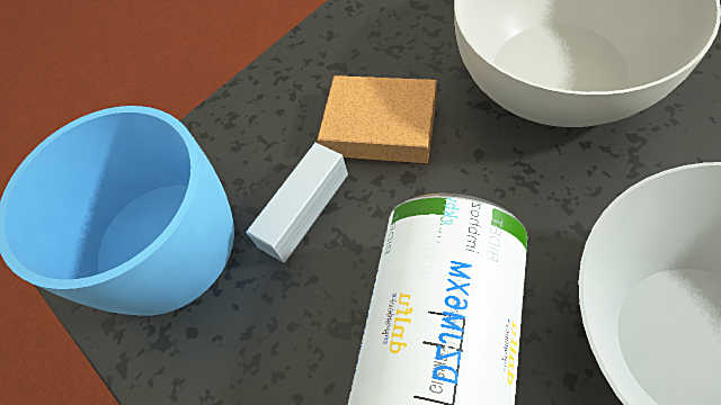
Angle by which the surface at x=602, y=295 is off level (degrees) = 61
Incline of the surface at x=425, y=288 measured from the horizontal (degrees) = 14
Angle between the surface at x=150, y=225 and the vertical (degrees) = 90
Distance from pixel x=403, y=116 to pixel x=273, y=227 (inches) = 4.5
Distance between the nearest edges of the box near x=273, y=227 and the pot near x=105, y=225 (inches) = 0.5
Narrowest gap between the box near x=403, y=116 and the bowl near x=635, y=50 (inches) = 0.9
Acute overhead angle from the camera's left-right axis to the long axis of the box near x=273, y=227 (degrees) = 57
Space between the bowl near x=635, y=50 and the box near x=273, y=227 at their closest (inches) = 3.9
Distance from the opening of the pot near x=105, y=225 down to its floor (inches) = 2.9
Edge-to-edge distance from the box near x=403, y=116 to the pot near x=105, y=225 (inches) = 2.7
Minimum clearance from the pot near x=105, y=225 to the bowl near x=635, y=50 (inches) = 6.7
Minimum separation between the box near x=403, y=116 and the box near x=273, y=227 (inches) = 0.2
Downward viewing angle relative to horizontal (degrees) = 60
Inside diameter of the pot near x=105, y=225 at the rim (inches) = 4.1
